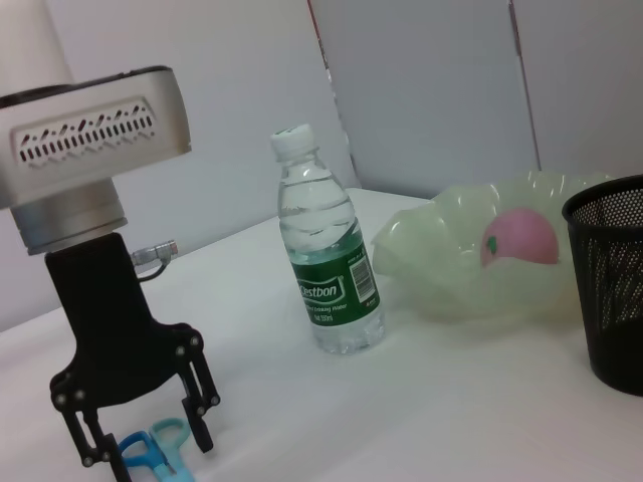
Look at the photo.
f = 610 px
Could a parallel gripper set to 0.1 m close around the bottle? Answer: Yes.
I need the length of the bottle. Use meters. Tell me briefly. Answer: Somewhere around 0.178 m.
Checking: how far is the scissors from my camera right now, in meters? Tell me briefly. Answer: Depth: 0.406 m.
